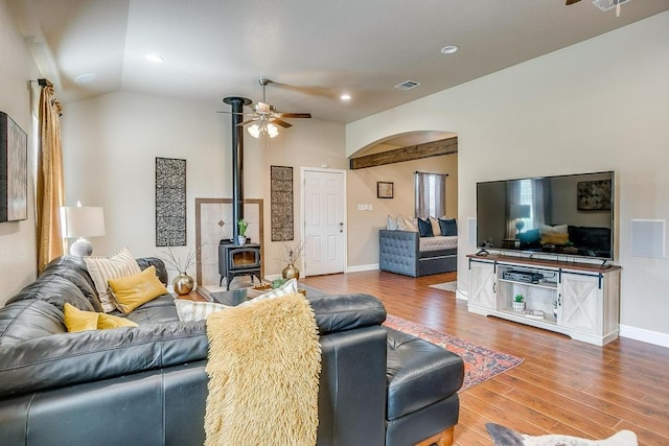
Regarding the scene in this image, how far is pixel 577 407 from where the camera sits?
7.45 ft

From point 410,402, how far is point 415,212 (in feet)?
23.2

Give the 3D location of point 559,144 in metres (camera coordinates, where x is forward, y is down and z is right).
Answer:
(3.91, -0.86, 2.47)

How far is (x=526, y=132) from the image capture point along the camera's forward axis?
4.20 meters

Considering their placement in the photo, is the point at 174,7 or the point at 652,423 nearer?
the point at 652,423

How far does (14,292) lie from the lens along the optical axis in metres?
2.41

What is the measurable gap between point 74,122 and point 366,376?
5.23 meters

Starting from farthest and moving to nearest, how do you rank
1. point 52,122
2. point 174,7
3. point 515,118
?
1. point 515,118
2. point 52,122
3. point 174,7

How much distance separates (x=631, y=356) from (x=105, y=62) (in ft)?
18.7

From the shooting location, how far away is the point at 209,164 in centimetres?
572

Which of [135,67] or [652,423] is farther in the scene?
[135,67]

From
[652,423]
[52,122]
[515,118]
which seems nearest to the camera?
[652,423]

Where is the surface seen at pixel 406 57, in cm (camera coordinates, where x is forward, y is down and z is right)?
(397, -184, 80)

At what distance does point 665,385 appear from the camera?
8.34 feet

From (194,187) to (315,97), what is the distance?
233 centimetres

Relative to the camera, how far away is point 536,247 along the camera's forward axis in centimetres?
392

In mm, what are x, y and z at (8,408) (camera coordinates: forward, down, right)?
(943, 492, -862)

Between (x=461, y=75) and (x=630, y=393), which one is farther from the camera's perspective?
(x=461, y=75)

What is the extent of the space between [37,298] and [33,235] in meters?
1.67

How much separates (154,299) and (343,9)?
10.0ft

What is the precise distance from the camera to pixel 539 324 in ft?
12.3

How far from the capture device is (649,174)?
328 centimetres

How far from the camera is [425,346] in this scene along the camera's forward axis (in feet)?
6.72
